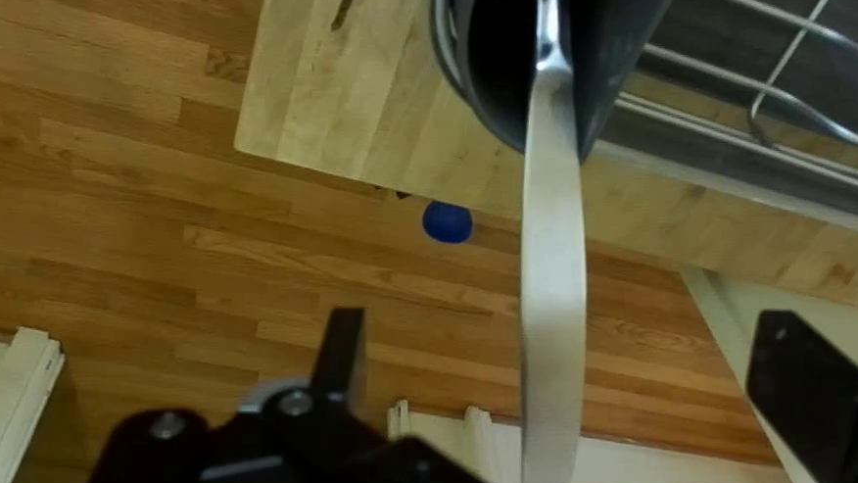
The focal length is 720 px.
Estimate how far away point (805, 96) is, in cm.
32.9
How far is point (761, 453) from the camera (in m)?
2.101
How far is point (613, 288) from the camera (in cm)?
167.8
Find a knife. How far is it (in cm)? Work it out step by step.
Pixel: (554, 245)
Endpoints: (521, 242), (585, 242)
Size in pixels = 585 - 521 = 64 px
Actual size ≈ 1.9 cm
Depth = focal length * actual size / size in pixels = 720 * 1.9 / 64 = 21.4 cm
